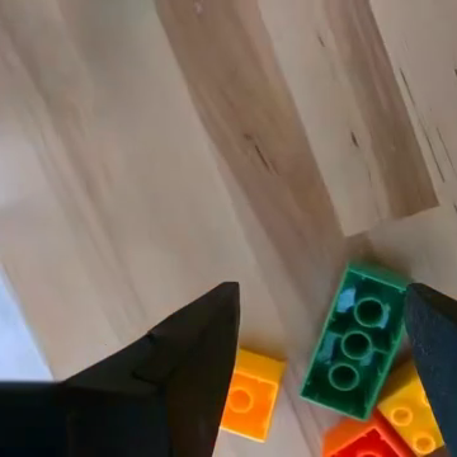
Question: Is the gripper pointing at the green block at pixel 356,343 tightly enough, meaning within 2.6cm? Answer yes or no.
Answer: No.

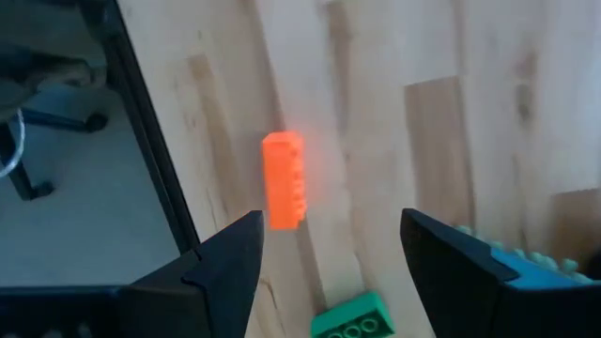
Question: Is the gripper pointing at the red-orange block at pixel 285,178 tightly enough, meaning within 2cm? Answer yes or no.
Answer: No.

